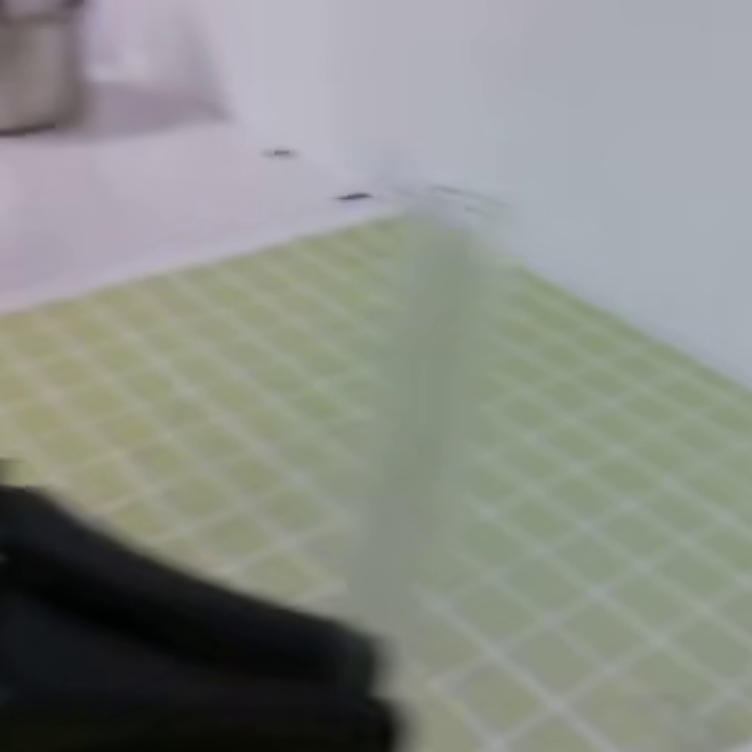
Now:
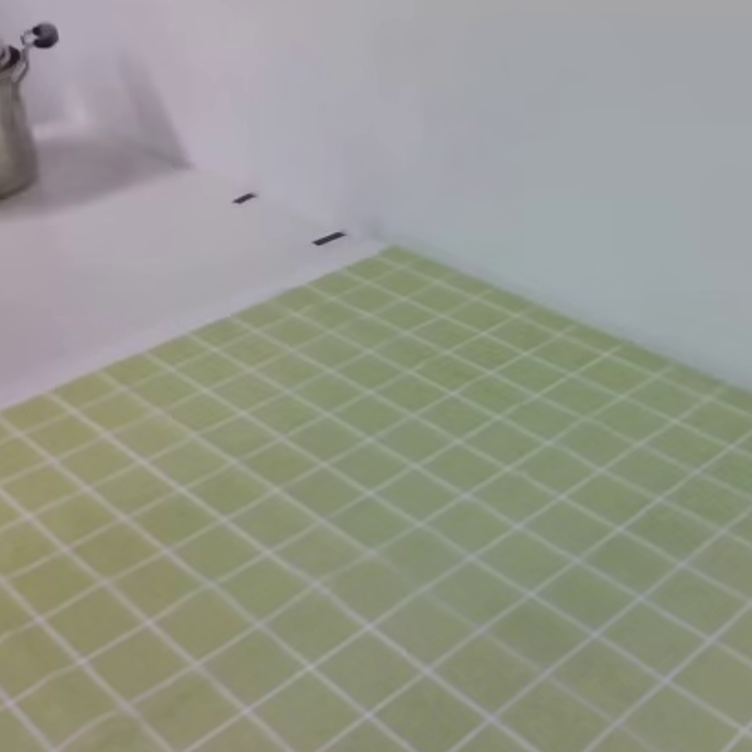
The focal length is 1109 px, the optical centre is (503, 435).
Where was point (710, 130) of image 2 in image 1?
[701, 125]
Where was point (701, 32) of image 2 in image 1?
[701, 33]
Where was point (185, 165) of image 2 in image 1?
[228, 116]
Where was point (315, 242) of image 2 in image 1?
[337, 198]
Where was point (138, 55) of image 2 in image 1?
[194, 9]
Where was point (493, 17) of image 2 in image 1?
[520, 3]
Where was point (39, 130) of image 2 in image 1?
[94, 71]
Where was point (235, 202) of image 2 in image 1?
[268, 154]
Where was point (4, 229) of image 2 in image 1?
[50, 154]
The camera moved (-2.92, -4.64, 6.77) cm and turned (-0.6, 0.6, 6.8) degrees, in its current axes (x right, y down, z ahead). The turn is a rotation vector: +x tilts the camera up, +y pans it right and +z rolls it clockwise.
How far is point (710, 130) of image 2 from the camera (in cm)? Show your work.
Same point in image 1: (701, 125)
Lens distortion: small
With the camera's turn undone = (701, 125) rotated by (0.6, -0.6, -6.8) degrees = (651, 92)
Disparity in x = 651 - 710 = -59 px
Pixels from centre = 651 - 503 = 148 px
Depth = (focal length × move right - pixels from centre × move ahead) / disparity = (1109 × (-2.92) - 148 × 6.77) / (-59) = (-3238.28 - 1001.96) / (-59) = -4240.24 / (-59) = 71.9 cm
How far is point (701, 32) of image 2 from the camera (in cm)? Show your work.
Same point in image 1: (701, 33)
Lens distortion: small
With the camera's turn undone = (701, 33) rotated by (0.6, -0.6, -6.8) degrees = (640, 0)
Disparity in x = 640 - 701 = -61 px
Pixels from centre = 640 - 503 = 137 px
Depth = (focal length × move right - pixels from centre × move ahead) / disparity = (1109 × (-2.92) - 137 × 6.77) / (-61) = (-3238.28 - 927.49) / (-61) = -4165.77 / (-61) = 68.3 cm
